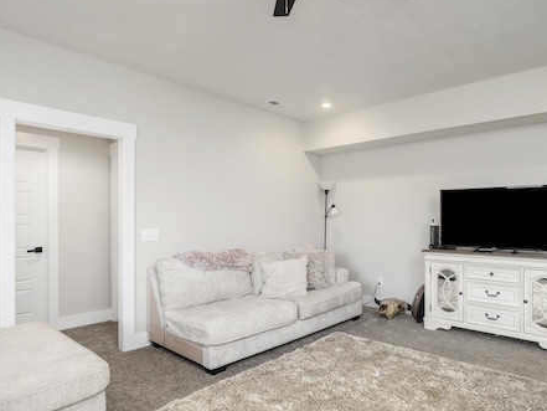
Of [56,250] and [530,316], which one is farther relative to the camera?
[56,250]

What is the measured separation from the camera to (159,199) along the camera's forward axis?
3.83 meters

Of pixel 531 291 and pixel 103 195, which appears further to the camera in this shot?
pixel 103 195

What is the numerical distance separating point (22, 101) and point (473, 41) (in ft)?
11.6

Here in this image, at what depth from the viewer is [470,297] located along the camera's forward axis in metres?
3.62

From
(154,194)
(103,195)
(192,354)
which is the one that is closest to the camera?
(192,354)

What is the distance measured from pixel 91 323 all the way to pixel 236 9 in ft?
12.9

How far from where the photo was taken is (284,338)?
3.45m

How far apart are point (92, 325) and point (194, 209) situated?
1907mm

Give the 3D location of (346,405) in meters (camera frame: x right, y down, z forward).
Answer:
(0.48, 1.30, 2.30)

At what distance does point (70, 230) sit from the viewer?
4.57 meters

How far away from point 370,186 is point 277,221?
55.2 inches

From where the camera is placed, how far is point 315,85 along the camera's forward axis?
12.7ft

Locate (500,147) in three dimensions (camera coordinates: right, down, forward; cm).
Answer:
(255, -66, 386)

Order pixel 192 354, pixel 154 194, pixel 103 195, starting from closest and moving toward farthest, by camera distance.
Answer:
1. pixel 192 354
2. pixel 154 194
3. pixel 103 195

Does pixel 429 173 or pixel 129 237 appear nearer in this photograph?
pixel 129 237

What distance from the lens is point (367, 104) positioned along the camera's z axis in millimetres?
4433

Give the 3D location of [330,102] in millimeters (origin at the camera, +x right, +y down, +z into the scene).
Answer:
(702, -1235, 4402)

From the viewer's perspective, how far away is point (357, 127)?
467 centimetres

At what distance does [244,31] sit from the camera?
2.85 meters

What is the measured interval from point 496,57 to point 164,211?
341 cm

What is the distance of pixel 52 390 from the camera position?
197cm

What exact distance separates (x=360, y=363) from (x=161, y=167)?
2.66m
